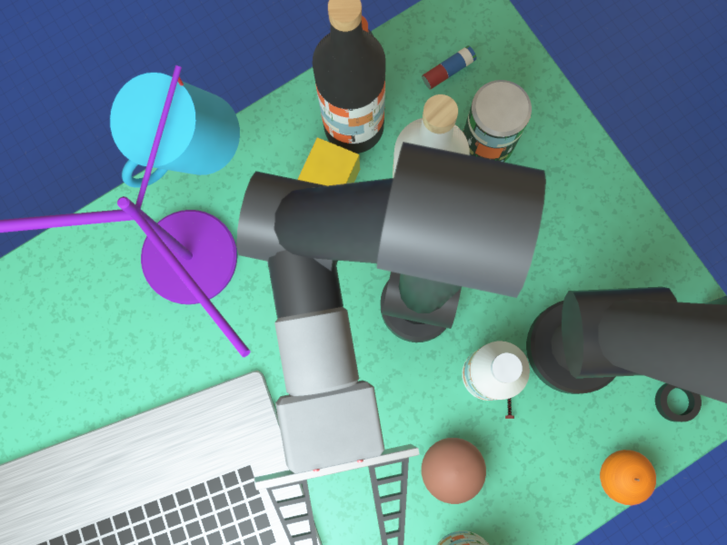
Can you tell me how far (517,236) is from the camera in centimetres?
38.5

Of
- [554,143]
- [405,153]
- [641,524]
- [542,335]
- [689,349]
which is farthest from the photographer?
[641,524]

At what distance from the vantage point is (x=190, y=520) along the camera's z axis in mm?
927

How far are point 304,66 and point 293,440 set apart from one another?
5.034ft

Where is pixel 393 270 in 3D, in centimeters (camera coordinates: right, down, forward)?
(1.5, -0.1, 41.3)

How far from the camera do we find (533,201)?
1.268 ft

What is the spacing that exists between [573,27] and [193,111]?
1479 mm

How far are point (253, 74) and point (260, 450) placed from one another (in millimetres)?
1273

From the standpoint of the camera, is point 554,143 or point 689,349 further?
point 554,143

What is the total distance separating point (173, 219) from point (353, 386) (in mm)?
460

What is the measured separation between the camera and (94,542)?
92.4 cm

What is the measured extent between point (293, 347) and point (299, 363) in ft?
0.04

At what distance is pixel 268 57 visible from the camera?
200.1cm

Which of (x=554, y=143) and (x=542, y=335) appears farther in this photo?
(x=554, y=143)

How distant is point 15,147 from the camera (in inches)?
77.62

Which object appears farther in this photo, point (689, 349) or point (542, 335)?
point (542, 335)

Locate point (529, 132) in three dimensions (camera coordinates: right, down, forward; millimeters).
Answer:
(208, -176, 1012)

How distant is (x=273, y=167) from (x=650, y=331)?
1.802 feet

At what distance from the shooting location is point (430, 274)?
408mm

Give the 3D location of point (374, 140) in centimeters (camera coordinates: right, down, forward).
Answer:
(1.4, -16.2, 99.3)

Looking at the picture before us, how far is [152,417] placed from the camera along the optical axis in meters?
0.95

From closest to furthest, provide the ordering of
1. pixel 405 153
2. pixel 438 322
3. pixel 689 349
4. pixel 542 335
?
1. pixel 405 153
2. pixel 689 349
3. pixel 438 322
4. pixel 542 335

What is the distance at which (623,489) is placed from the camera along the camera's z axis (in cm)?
88.7
